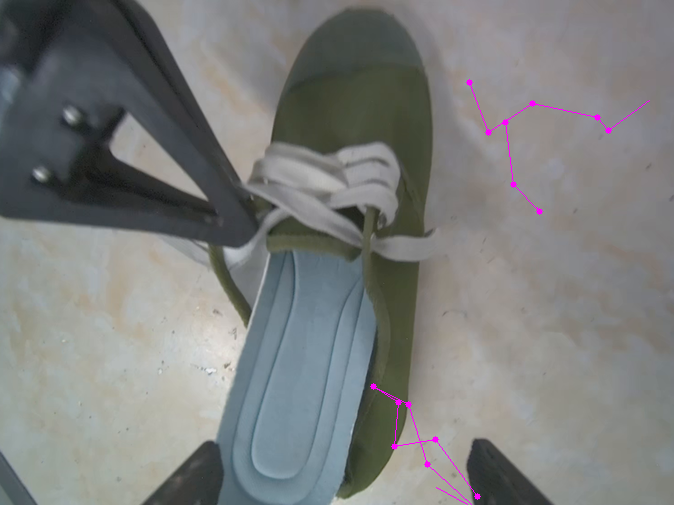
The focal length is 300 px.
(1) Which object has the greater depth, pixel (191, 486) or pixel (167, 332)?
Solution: pixel (167, 332)
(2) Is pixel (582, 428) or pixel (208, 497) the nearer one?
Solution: pixel (208, 497)
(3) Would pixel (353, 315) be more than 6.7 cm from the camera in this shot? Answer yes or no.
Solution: Yes
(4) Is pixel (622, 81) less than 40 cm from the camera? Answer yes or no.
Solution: Yes
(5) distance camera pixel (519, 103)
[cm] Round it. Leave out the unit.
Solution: 20
